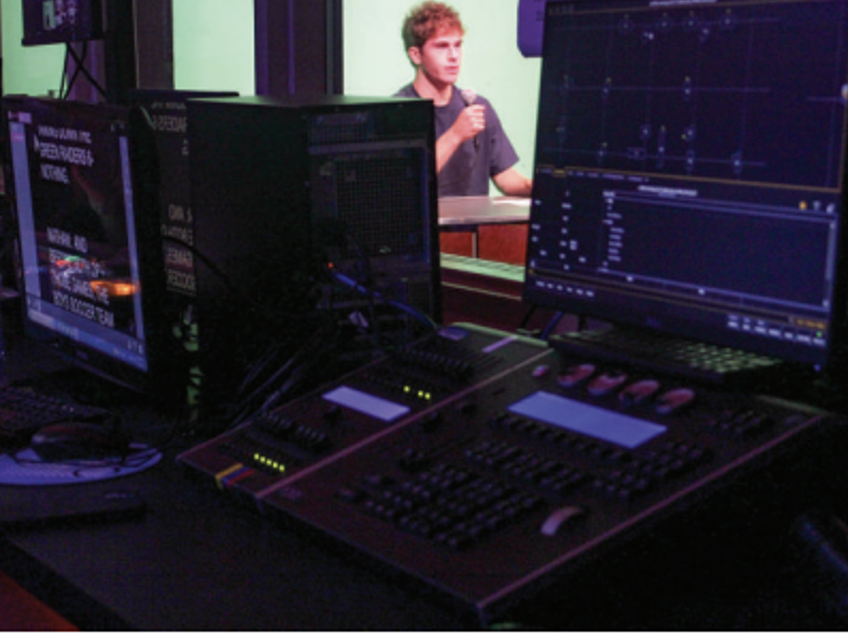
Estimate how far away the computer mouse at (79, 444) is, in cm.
135.7
